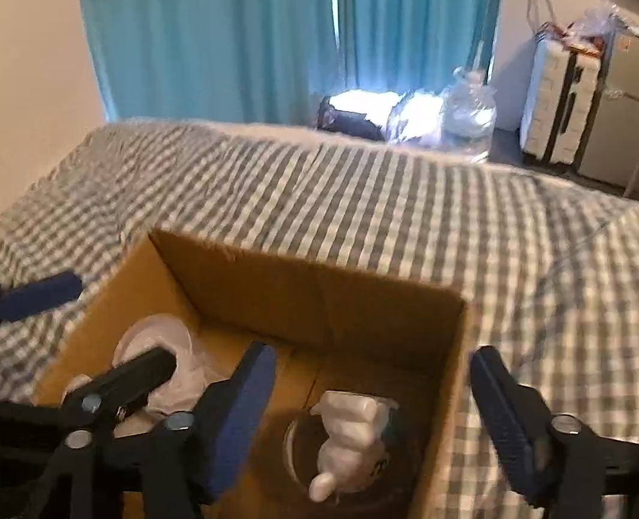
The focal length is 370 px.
[request] The white figurine located at (347, 435) vs the spot at pixel (246, 434), which is nearer the lens? Answer in a sentence.
[reply] That would be the spot at pixel (246, 434).
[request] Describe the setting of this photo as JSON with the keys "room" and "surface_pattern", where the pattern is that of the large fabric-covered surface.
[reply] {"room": "bedroom", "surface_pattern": "checkered"}
[request] Estimate the camera's range to the spot at pixel (248, 279). Use mm. Tell me briefly.
[reply] Maybe 234 mm.
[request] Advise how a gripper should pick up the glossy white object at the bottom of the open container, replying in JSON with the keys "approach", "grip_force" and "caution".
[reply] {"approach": "from above, with the jaws open on either side of it", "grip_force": "gentle", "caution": "avoid hitting the container's walls"}
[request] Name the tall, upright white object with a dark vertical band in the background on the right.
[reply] a suitcase
[request] From where this photo was taken, how far away is the spot at pixel (82, 304), in mm? Tell me briefly.
[reply] Close to 308 mm.
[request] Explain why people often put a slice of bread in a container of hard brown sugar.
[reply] The sugar takes up moisture from the bread and becomes soft again.
